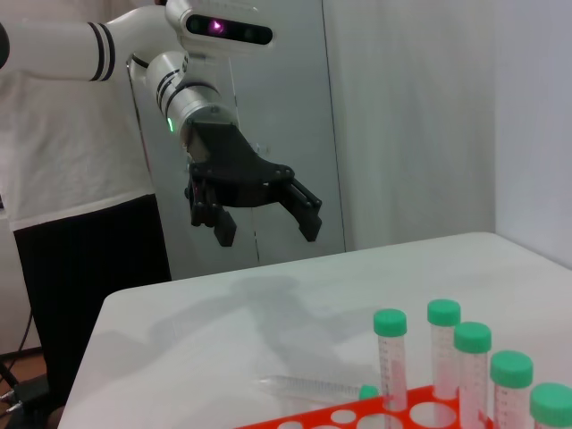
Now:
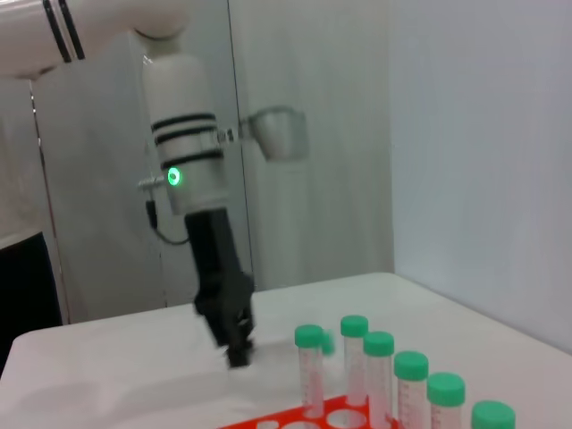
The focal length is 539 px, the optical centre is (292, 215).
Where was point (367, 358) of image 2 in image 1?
[459, 353]
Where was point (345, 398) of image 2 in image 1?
[432, 389]
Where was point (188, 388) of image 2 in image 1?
[267, 357]
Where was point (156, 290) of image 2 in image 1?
[249, 242]
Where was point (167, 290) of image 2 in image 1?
[259, 242]
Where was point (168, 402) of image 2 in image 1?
[246, 372]
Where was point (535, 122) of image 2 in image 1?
out of view
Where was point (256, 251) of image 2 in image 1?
[345, 203]
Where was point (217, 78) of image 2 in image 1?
[305, 22]
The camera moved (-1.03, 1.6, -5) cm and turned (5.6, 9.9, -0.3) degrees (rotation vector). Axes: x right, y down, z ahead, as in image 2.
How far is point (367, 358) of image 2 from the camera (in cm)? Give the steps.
In image 1: (459, 353)
Lens distortion: small
With the camera's turn undone = (459, 353) rotated by (-5.6, -9.9, 0.3) degrees = (364, 405)
Parallax in y = 405 − 358 = 47 px
Pixels from centre = 405 − 215 = 190 px
Depth = (focal length × move down − pixels from centre × move ahead) ÷ parallax = (539 × 1.6 − 190 × (-5)) ÷ 47 = (862.4 − (-950)) ÷ 47 = 1812.4 ÷ 47 = 38.6 cm
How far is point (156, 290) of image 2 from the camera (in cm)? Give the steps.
In image 1: (249, 242)
Lens distortion: small
With the camera's turn undone = (249, 242) rotated by (-5.6, -9.9, 0.3) degrees = (152, 296)
Parallax in y = 296 − 290 = 6 px, too small to triangulate
Depth by eye ≈ 223.2 cm
